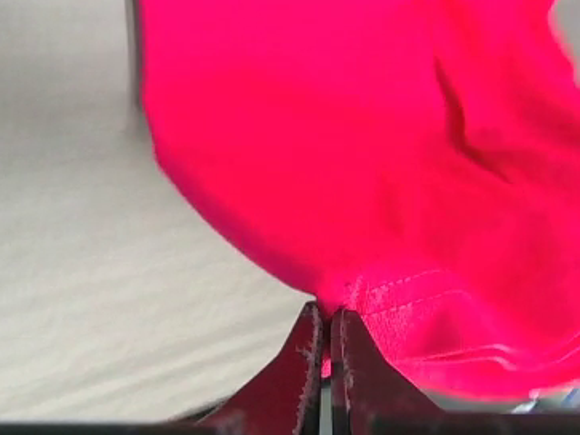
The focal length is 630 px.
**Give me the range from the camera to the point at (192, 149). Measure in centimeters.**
around 21.4 centimeters

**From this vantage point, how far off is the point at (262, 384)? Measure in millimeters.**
around 94 millimeters

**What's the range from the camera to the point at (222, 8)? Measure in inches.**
around 8.1 inches

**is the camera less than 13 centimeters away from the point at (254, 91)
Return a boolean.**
false

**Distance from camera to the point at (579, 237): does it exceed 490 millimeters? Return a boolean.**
false

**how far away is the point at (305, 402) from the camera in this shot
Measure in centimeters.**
around 8.5 centimeters

